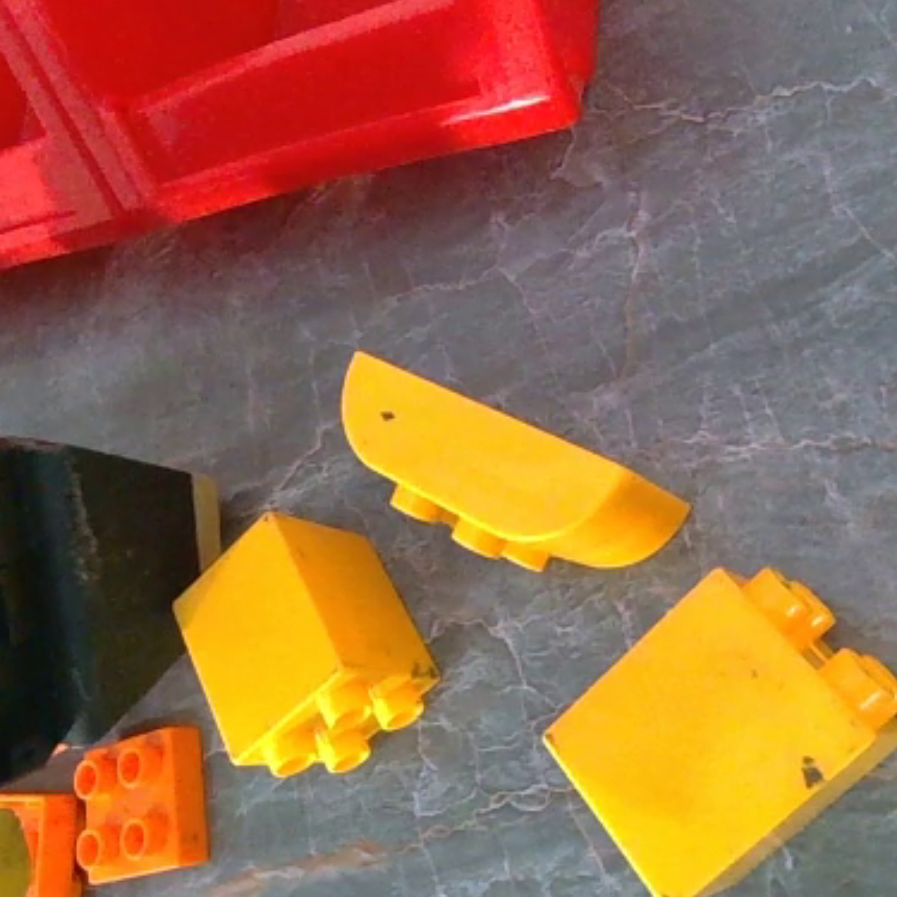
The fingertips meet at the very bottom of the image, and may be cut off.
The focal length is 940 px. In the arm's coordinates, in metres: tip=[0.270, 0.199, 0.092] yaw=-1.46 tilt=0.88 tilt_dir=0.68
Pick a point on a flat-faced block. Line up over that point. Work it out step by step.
Flat-faced block: pixel (728, 728)
Spot straight below the gripper: (677, 825)
Error right in the image ≈ 0.008 m
Error up in the image ≈ 0.013 m
Image right, in the arm's axes = (cos(yaw), sin(yaw)) = (cos(-1.46), sin(-1.46)) = (0.111, -0.994)
Image up, in the arm's axes = (-sin(yaw), cos(yaw)) = (0.994, 0.111)
Move = error right × image right + error up × image up = 0.008 × (0.111, -0.994) + 0.013 × (0.994, 0.111) = (0.014, -0.007) m
New position = tip + move = (0.270, 0.199) + (0.014, -0.007) = (0.284, 0.192) m
Length of the move = √(0.014² + (-0.007)²) = 0.016 m
Lined up before the move (within 0.02 m)? 0.016 < 0.02, so yes
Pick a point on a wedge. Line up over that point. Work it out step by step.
Wedge: pixel (307, 639)
Spot straight below the gripper: (677, 825)
Error right in the image ≈ -0.070 m
Error up in the image ≈ 0.030 m
Image right, in the arm's axes = (cos(yaw), sin(yaw)) = (cos(-1.46), sin(-1.46)) = (0.111, -0.994)
Image up, in the arm's axes = (-sin(yaw), cos(yaw)) = (0.994, 0.111)
Move = error right × image right + error up × image up = -0.070 × (0.111, -0.994) + 0.030 × (0.994, 0.111) = (0.022, 0.073) m
New position = tip + move = (0.270, 0.199) + (0.022, 0.073) = (0.292, 0.272) m
Length of the move = √(0.022² + 0.073²) = 0.076 m
Lined up before the move (within 0.02 m)? 0.076 ≥ 0.02, so no
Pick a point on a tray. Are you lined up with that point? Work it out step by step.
Tray: pixel (252, 58)
Spot straight below the gripper: (677, 825)
Error right in the image ≈ -0.078 m
Error up in the image ≈ 0.149 m
Image right, in the arm's axes = (cos(yaw), sin(yaw)) = (cos(-1.46), sin(-1.46)) = (0.111, -0.994)
Image up, in the arm's axes = (-sin(yaw), cos(yaw)) = (0.994, 0.111)
Move = error right × image right + error up × image up = -0.078 × (0.111, -0.994) + 0.149 × (0.994, 0.111) = (0.139, 0.094) m
New position = tip + move = (0.270, 0.199) + (0.139, 0.094) = (0.409, 0.293) m
Length of the move = √(0.139² + 0.094²) = 0.168 m
Lined up (within 0.02 m)? 0.168 ≥ 0.02, so no
